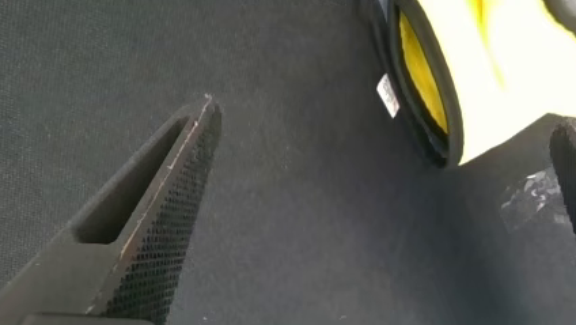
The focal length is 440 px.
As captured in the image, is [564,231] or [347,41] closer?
[347,41]

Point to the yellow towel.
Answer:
(525,29)

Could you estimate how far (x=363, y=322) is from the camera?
12.42 inches

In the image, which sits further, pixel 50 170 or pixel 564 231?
pixel 564 231

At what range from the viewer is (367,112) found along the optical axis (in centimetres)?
28.0

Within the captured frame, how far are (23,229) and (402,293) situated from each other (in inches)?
9.71

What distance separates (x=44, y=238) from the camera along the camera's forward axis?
0.274 meters

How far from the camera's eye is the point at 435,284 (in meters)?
0.316

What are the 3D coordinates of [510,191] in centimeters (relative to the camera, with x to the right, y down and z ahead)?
(16.4, 2.1, 30.7)

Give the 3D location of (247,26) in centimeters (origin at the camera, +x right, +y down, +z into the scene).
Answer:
(-2.2, -7.9, 26.0)

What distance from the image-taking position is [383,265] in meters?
0.307

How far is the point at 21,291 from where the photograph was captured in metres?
0.073

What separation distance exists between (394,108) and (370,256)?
10.5 centimetres

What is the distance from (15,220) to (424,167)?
253mm

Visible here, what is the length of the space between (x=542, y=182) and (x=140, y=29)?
292 mm

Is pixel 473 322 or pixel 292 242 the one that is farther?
pixel 473 322

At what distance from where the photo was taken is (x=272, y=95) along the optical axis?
0.889 ft

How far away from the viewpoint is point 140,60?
25.8cm
